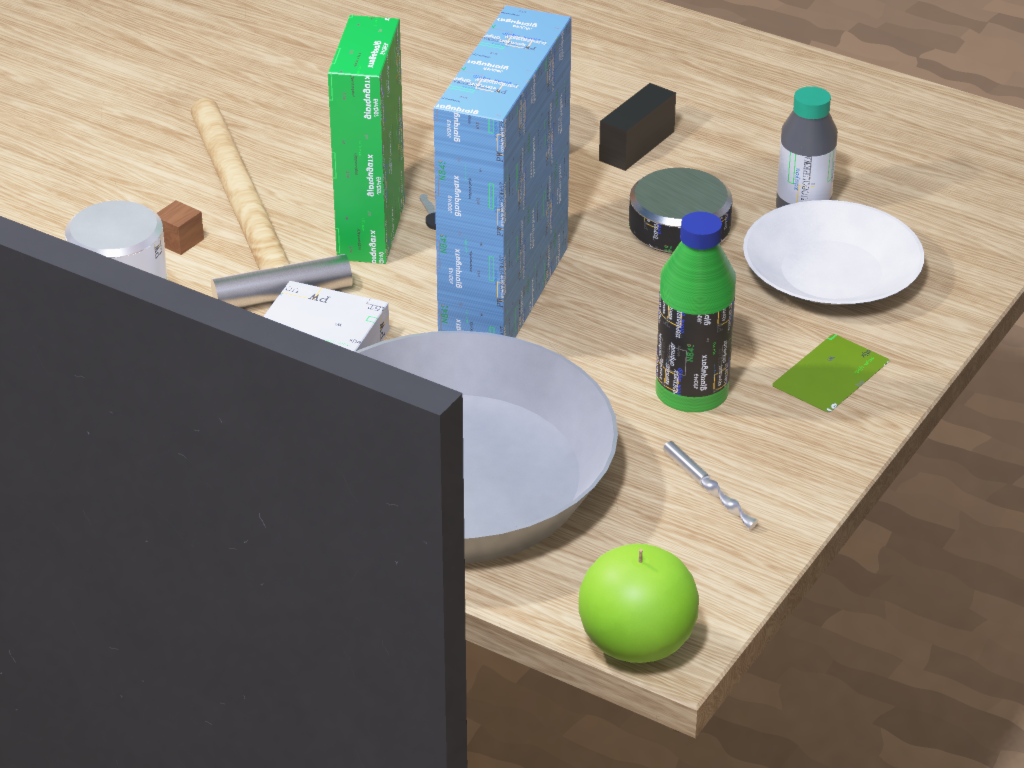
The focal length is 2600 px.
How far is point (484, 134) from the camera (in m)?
1.91
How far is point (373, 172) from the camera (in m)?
2.08
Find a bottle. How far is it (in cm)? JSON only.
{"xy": [695, 319], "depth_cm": 192.6}
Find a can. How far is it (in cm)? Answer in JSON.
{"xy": [672, 201], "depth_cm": 214.3}
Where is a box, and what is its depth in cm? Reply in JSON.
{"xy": [503, 173], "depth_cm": 192.6}
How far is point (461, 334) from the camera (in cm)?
198.4
